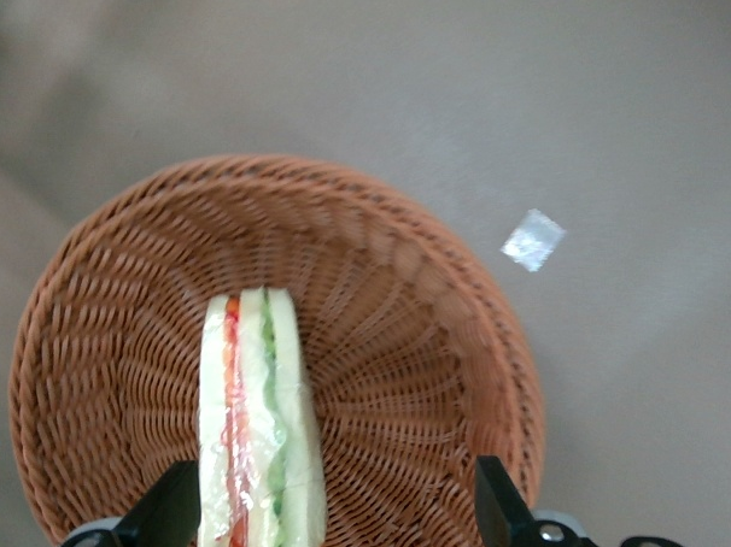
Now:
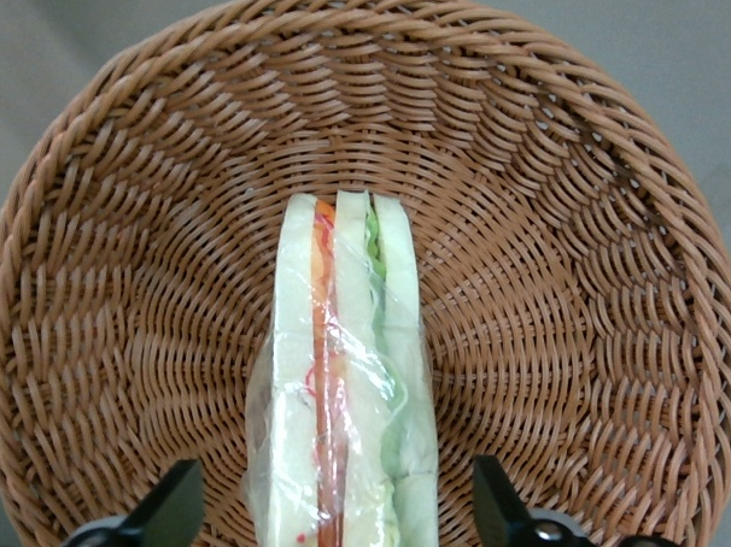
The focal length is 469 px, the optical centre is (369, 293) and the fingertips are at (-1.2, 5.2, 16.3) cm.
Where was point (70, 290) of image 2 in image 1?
[72, 388]
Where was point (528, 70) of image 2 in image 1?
[345, 199]
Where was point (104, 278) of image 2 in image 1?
[95, 373]
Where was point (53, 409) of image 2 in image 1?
[76, 475]
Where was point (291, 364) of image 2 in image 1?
[211, 427]
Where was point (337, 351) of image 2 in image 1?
[241, 412]
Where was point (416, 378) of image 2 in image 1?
[294, 423]
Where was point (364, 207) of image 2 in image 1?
[260, 301]
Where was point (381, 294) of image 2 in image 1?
[272, 366]
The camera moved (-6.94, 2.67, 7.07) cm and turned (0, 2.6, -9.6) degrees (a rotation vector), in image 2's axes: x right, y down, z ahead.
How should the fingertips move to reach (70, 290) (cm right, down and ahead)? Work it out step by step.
In image 1: (72, 388)
Lens distortion: small
With the camera's turn undone = (72, 388) rotated by (0, -2.6, 9.6) degrees = (29, 337)
Disparity in y = 337 - 290 = 47 px
Pixels from centre = 337 - 293 = 44 px
Depth = (focal length * move down - pixels from centre * move ahead) / disparity = (469 * 2.67 - 44 * 7.07) / 47 = (1252.23 - 311.08) / 47 = 941.15 / 47 = 20.0 cm
Right of the camera = (x - centre x) * depth / focal length = (70 - 369) * 20.0 / 469 = -12.8 cm
Down from the camera = (y - centre y) * depth / focal length = (290 - 293) * 20.0 / 469 = -0.1 cm
Offset = (right, down, depth) - fingertips = (-12.8, -0.1, 20.0) - (-1.2, 5.2, 16.3) = (-11.6, -5.3, 3.7) cm
If I closed now, would that point be between the fingertips? no
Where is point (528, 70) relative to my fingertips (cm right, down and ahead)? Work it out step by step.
In image 1: (345, 199)
Lens distortion: small
With the camera's turn undone = (345, 199) rotated by (0, -2.6, 9.6) degrees = (340, 194)
Disparity in x = 340 - 528 = -188 px
Pixels from centre = 340 - 369 = -29 px
Depth = (focal length * move right - pixels from centre * move ahead) / disparity = (469 * (-6.94) - (-29) * 7.07) / (-188) = (-3254.86 - (-205.03)) / (-188) = -3049.83 / (-188) = 16.2 cm
Right of the camera = (x - centre x) * depth / focal length = (528 - 369) * 16.2 / 469 = 5.5 cm
Down from the camera = (y - centre y) * depth / focal length = (70 - 293) * 16.2 / 469 = -7.7 cm
Offset = (right, down, depth) - fingertips = (5.5, -7.7, 16.2) - (-1.2, 5.2, 16.3) = (6.7, -12.9, -0.1) cm
If I closed now, would that point be between the fingertips? no
